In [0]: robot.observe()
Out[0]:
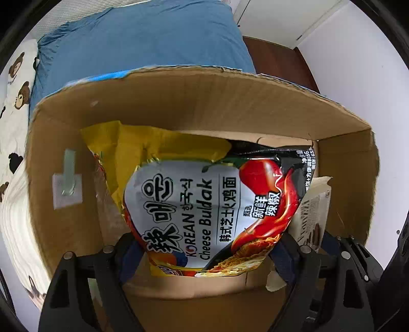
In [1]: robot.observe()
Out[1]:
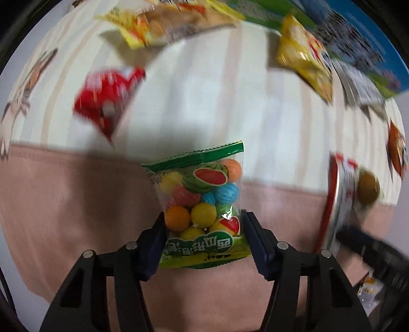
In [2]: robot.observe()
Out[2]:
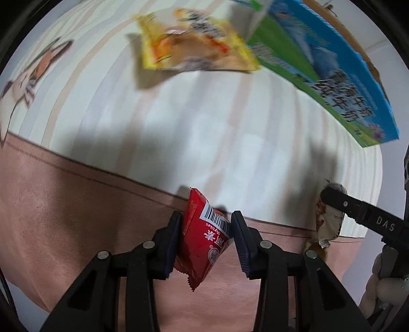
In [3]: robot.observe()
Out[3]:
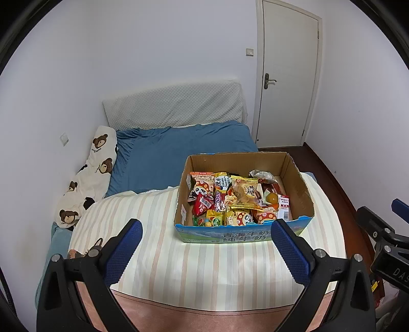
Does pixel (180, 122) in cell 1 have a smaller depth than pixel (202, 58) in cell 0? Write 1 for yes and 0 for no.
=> 1
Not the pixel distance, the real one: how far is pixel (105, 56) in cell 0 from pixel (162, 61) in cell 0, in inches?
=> 11.4 inches
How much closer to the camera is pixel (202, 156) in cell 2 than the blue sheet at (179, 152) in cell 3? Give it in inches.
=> 44.9 inches
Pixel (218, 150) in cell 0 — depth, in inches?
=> 2.5 inches
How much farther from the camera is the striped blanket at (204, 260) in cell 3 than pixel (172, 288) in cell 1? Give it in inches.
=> 10.1 inches
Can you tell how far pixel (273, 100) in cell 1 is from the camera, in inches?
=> 4.2 inches
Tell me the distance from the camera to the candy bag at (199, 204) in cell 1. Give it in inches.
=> 3.7 inches
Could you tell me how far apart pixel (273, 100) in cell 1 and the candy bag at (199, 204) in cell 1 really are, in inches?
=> 3.8 inches
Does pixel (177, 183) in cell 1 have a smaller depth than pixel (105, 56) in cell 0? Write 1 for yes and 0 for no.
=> 1
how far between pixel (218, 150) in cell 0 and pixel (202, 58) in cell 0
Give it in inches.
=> 24.4 inches
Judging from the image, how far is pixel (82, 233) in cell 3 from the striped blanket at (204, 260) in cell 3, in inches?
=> 17.1 inches
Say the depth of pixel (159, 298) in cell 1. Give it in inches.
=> 4.0 inches
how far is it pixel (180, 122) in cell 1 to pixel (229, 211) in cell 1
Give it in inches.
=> 2.7 inches
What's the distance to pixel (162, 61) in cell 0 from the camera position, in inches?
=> 18.7 inches
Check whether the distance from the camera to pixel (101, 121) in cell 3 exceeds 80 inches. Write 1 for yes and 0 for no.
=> 0
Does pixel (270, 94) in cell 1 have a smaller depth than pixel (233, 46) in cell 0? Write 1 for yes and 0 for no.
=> 1
